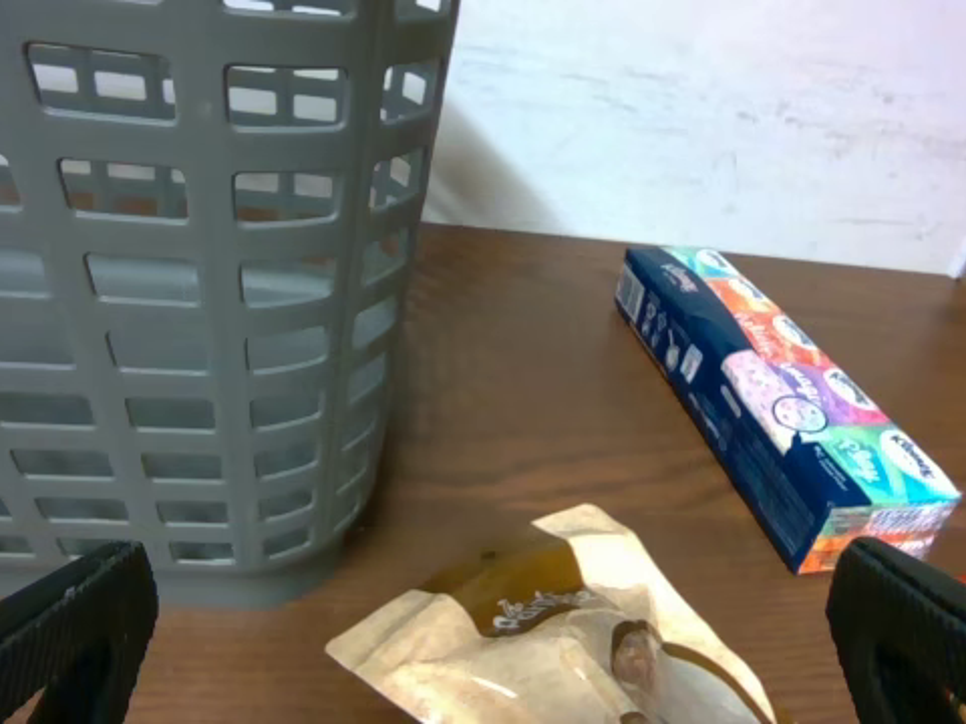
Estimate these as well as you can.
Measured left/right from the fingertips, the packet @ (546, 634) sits 1.9 cm right.
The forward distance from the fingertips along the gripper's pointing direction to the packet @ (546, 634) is 9.3 cm.
